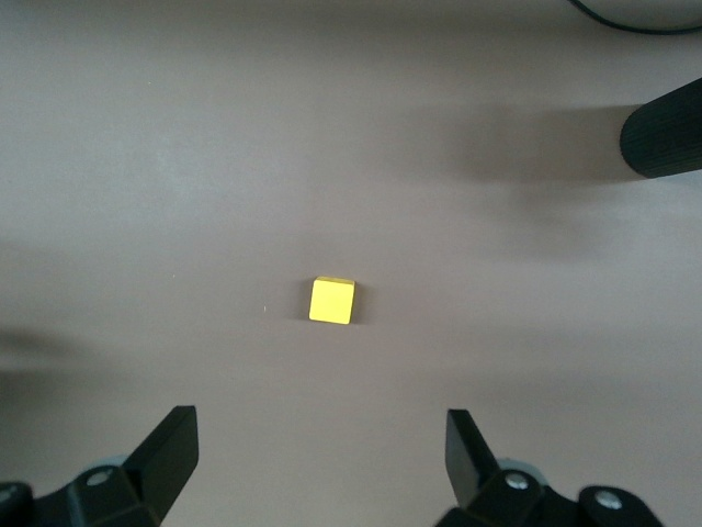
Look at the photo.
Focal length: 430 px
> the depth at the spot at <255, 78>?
~551 mm
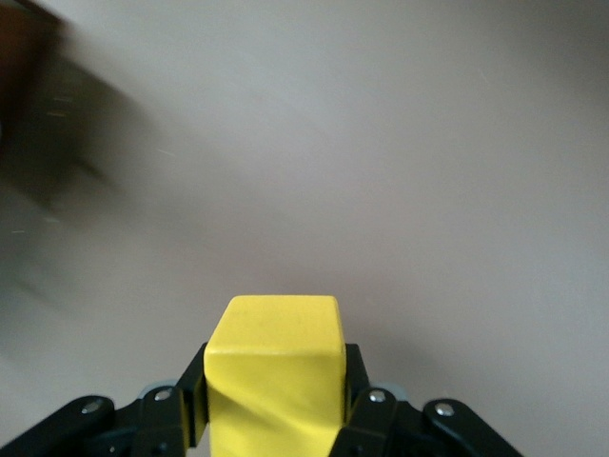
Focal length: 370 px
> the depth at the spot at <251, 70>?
~395 mm
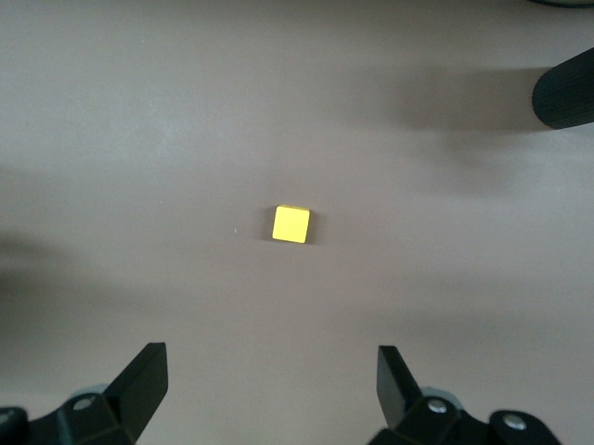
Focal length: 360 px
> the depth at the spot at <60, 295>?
~613 mm
